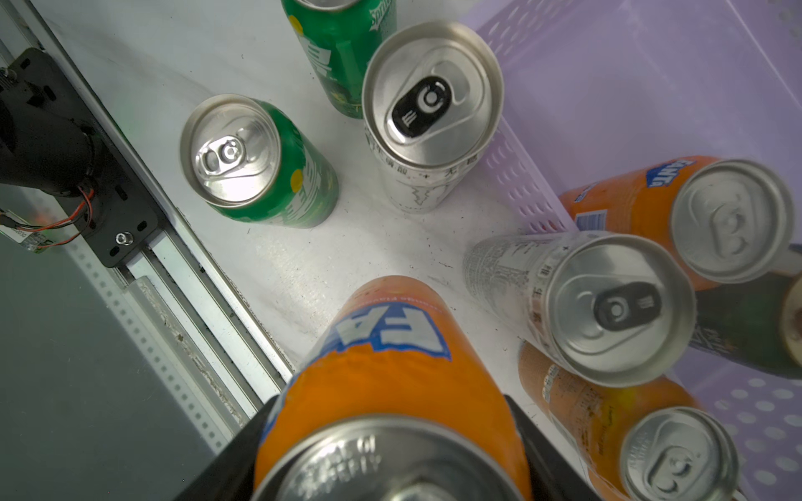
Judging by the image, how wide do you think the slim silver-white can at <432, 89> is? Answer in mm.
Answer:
57 mm
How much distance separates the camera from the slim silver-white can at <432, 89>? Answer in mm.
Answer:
112 mm
